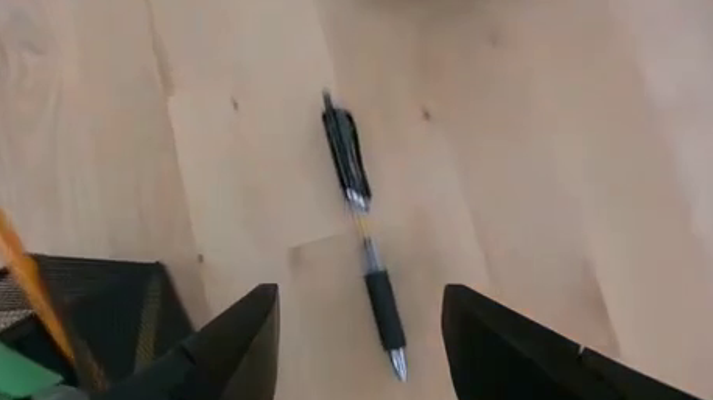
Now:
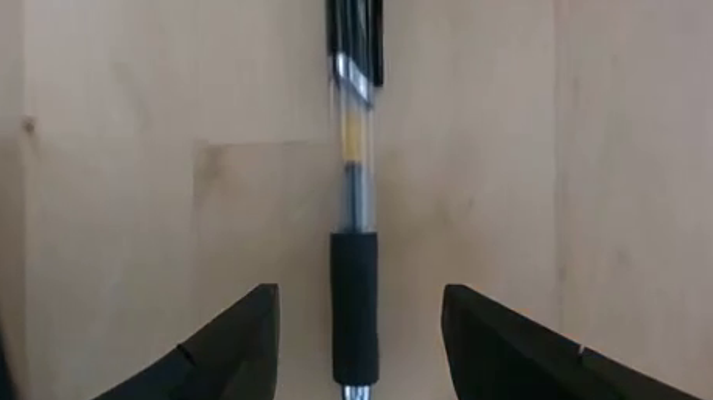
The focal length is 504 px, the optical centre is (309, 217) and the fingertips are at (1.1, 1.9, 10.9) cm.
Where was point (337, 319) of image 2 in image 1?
[377, 318]
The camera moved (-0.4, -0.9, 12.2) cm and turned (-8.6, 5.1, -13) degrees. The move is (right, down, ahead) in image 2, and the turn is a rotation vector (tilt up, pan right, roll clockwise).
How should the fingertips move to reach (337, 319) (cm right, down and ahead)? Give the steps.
Match in image 1: (377, 318)
Lens distortion: small
Corrected for the turn = (377, 318) rotated by (8.6, -5.1, 13) degrees = (316, 249)
Parallax in y = 249 − 319 = -70 px
Pixels from centre = 249 − 217 = 32 px
Depth = (focal length × move down − pixels from centre × move ahead) / parallax = (504 × (-0.9) − 32 × 12.2) / (-70) = (-453.6 − 390.4) / (-70) = -844 / (-70) = 12.1 cm
Right of the camera = (x − centre x) × depth / focal length = (337 − 309) × 12.1 / 504 = 0.7 cm
Down from the camera = (y − centre y) × depth / focal length = (319 − 217) × 12.1 / 504 = 2.4 cm
Offset = (right, down, depth) − fingertips = (0.7, 2.4, 12.1) − (1.1, 1.9, 10.9) = (-0.4, 0.5, 1.2) cm
Between the fingers? maybe
